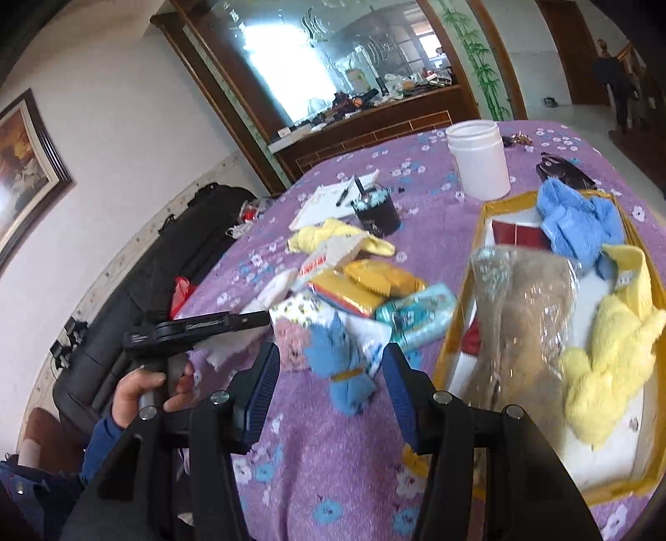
What's the distance from my viewpoint to the white jar near (479,158)? Reply in plain English. Answer: Its depth is about 0.273 m.
please estimate depth for the dark cup near (377,212)
Reply in plain English. Answer: It's 0.350 m away.
The open yellow box near (454,346) is how far from the camera? Reply in plain English. Answer: 0.174 m from the camera.
What depth does the camera see the surface at (232,218) at? Reply in plain English. Answer: Roughly 1.507 m from the viewpoint.
Identify the one closer to the camera: the surface at (225,121) or the surface at (315,69). Reply in plain English. Answer: The closer one is the surface at (315,69).
What depth does the camera see the surface at (406,398) at? Reply in plain English. Answer: About 0.078 m.
Can you tell how far the surface at (338,488) is from the camera? Reply in plain English. Answer: 0.148 m, roughly.
Need to know if the surface at (356,452) is further from the camera than the surface at (272,176). Answer: no
